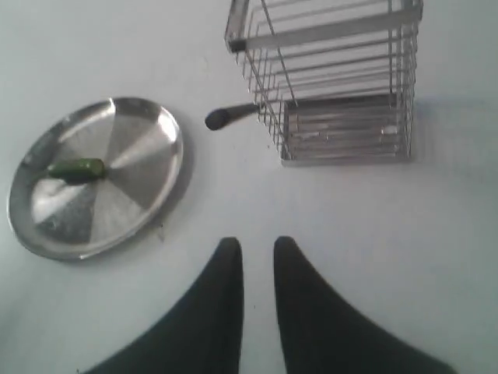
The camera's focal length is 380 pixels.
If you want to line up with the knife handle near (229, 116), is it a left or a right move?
left
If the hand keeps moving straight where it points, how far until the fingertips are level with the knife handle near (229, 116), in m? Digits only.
0.446
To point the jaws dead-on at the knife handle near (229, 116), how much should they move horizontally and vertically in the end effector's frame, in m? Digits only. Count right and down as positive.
[-0.021, 0.048]
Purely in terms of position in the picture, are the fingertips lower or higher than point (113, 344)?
higher
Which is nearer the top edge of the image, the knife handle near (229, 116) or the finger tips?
the knife handle near (229, 116)
